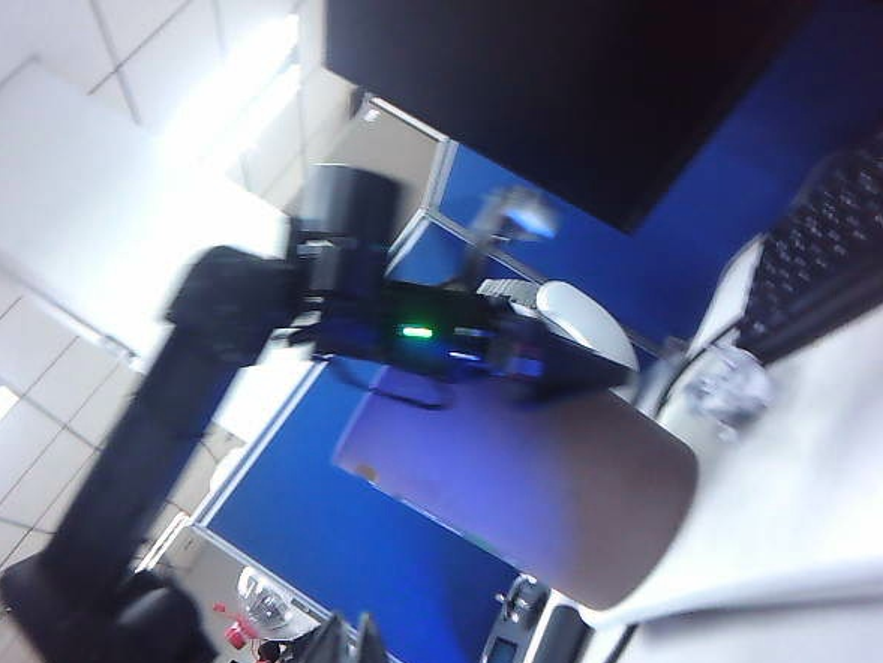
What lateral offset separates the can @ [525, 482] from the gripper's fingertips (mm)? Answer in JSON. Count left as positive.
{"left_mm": -87}
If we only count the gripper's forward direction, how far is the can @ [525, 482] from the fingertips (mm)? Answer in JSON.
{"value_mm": 334}
